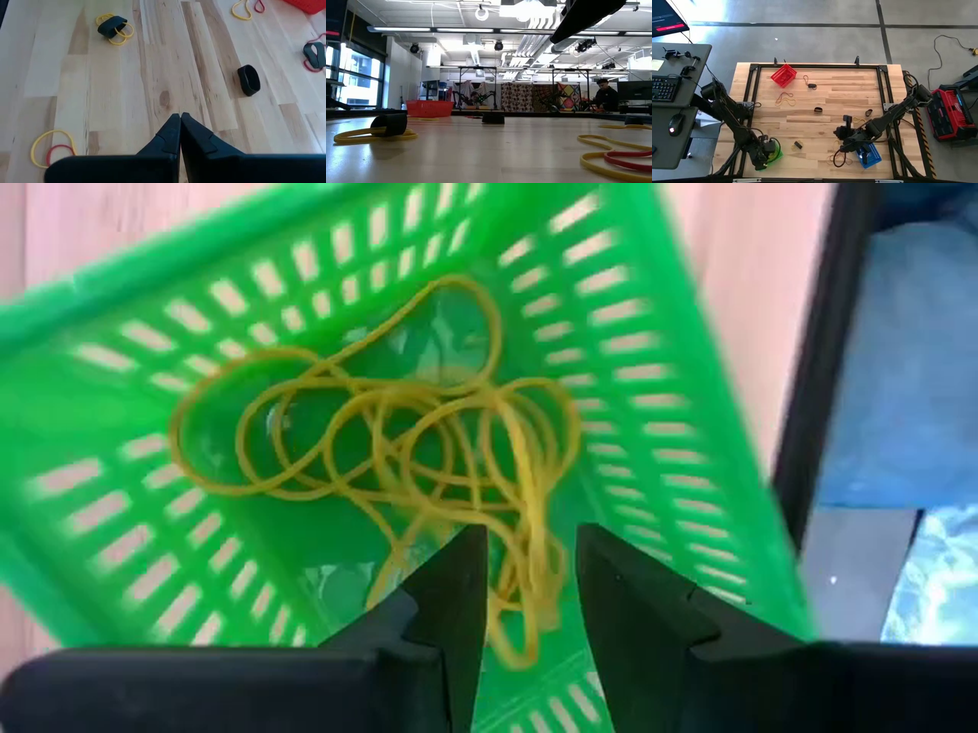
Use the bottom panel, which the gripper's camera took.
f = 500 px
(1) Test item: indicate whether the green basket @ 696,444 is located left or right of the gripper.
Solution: right
